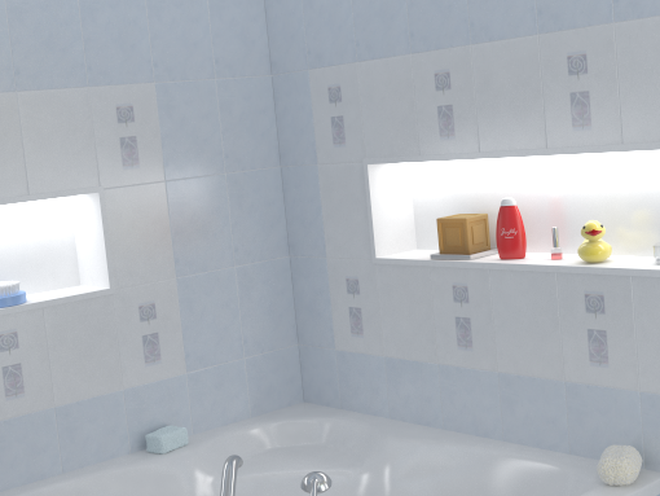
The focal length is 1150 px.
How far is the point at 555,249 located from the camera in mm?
3423

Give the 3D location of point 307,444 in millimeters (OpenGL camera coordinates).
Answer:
(-80, -692, -4042)

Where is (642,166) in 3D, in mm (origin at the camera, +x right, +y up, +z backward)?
(886, 231, -3281)

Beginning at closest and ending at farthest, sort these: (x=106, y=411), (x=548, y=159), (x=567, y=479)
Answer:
(x=567, y=479)
(x=548, y=159)
(x=106, y=411)

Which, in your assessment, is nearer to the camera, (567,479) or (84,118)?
(567,479)

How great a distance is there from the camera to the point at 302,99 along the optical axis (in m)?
4.06

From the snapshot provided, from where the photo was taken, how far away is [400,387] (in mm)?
3894

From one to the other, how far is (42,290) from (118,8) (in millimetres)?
968

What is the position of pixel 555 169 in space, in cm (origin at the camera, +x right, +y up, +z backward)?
(69, 24, -351)

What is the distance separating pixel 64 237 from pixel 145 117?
1.61 feet

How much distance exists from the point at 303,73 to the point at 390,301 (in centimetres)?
86

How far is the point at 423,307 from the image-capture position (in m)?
3.75

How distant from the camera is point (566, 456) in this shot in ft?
11.0

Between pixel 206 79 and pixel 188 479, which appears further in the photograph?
pixel 206 79

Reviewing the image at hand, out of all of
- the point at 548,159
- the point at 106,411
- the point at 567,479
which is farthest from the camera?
the point at 106,411

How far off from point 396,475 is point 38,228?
142 centimetres

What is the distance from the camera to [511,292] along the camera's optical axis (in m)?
3.46

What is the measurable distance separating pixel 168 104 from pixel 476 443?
1516mm

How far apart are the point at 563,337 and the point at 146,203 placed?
56.8 inches

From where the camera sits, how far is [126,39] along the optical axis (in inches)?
148

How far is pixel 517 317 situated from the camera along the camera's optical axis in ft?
11.4

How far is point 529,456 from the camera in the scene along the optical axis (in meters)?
3.42
